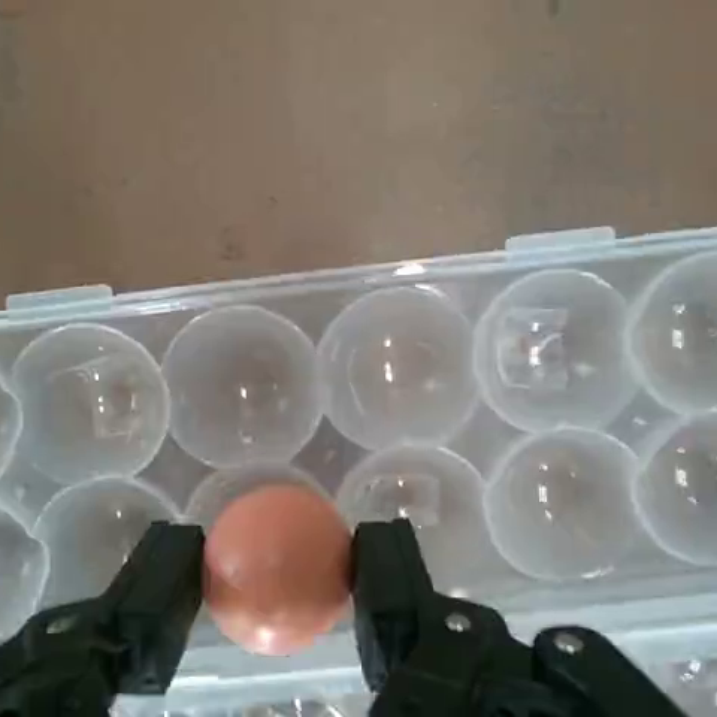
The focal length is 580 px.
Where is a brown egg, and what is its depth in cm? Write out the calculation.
Position in the image: (278, 544)
Edge pixels: (277, 486), (277, 655)
Size in the image = 655 - 486 = 169 px
Physical size ≈ 3.7 cm
Distance = focal length × physical size / size in the image = 580 × 3.7 / 169 = 12.7 cm
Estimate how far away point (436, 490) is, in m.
0.19
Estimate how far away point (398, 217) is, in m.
0.20
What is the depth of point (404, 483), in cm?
18.8
